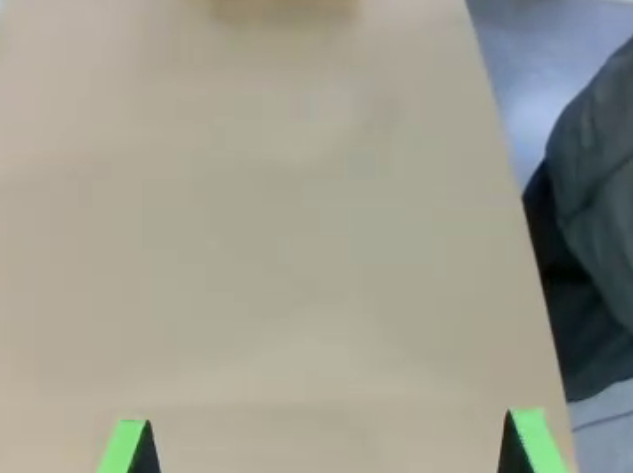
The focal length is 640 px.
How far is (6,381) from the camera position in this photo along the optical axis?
519 millimetres

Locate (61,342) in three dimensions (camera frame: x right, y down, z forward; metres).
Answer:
(-0.227, 0.094, 0.541)

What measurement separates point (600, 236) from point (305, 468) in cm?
43.1

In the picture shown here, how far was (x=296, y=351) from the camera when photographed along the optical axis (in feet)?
1.822

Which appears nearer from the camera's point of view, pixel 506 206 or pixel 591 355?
pixel 506 206

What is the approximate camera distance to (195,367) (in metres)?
0.542

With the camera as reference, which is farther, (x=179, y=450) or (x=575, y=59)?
(x=575, y=59)

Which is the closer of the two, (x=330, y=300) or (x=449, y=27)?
(x=330, y=300)

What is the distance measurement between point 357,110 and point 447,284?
0.215m

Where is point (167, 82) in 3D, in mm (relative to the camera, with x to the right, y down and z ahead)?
(-163, -169, 684)

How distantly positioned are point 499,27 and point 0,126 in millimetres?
1820

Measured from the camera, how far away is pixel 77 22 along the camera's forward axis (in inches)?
28.45

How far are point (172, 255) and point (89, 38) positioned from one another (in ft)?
1.022

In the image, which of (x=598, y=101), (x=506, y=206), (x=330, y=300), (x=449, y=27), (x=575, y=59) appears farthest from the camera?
(x=575, y=59)

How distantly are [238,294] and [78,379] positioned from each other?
16.2 centimetres

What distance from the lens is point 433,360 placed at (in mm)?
561

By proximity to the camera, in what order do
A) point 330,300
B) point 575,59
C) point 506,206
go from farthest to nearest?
point 575,59 > point 506,206 > point 330,300

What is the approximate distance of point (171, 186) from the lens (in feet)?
2.045

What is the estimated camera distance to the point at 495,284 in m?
0.600

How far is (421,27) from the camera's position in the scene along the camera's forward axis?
755mm

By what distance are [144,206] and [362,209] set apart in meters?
0.212

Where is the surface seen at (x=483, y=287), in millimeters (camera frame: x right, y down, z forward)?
(158, 48, 598)

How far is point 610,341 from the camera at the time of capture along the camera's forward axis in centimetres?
76.3
